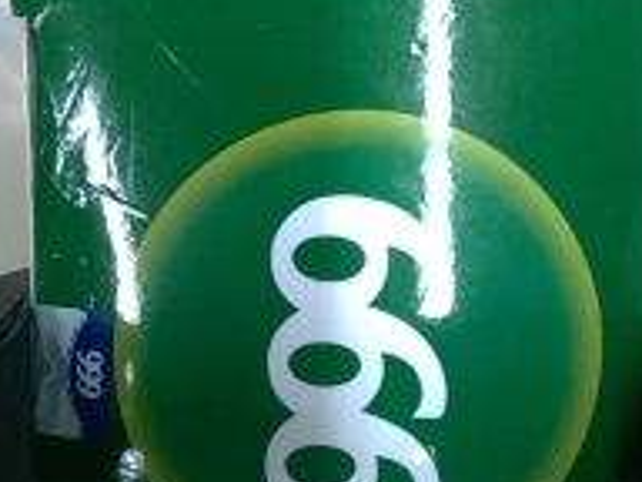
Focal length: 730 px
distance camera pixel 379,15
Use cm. 7.2 centimetres
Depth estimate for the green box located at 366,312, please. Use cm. 7.6 centimetres
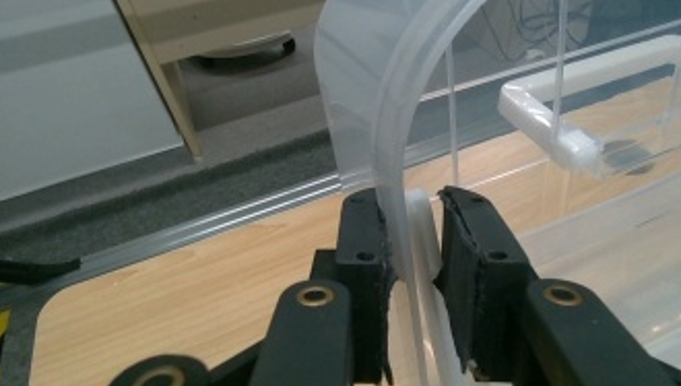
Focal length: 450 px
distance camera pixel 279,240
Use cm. 40.7 centimetres
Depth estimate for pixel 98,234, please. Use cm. 127.5 centimetres
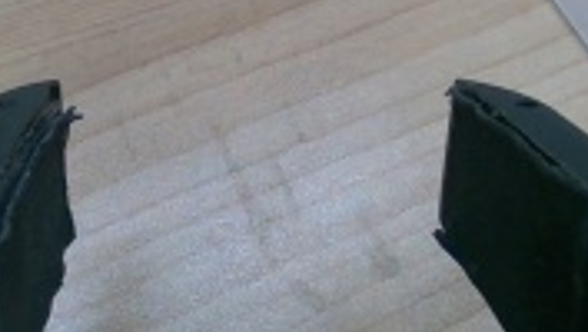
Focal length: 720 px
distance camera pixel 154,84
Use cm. 15.7 centimetres
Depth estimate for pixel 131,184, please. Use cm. 14.9 centimetres
